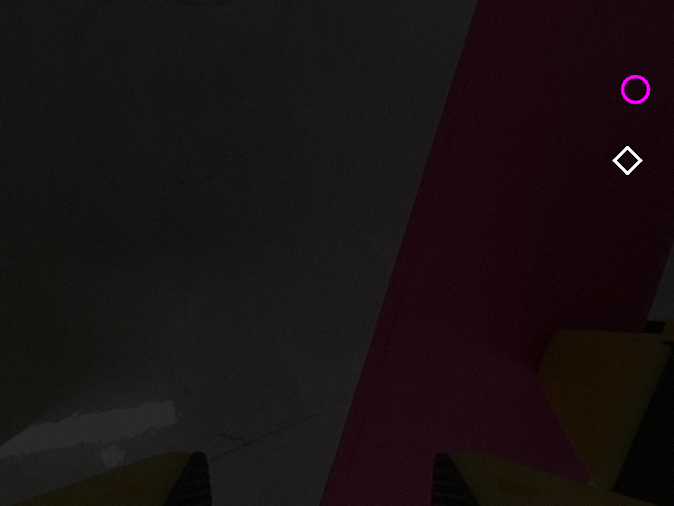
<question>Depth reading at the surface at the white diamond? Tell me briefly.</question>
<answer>0.191 m or so.</answer>
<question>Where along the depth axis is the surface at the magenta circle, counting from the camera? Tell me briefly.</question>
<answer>0.185 m from the camera.</answer>
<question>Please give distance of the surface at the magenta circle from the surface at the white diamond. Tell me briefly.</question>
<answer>That's roughly 0.020 m.</answer>
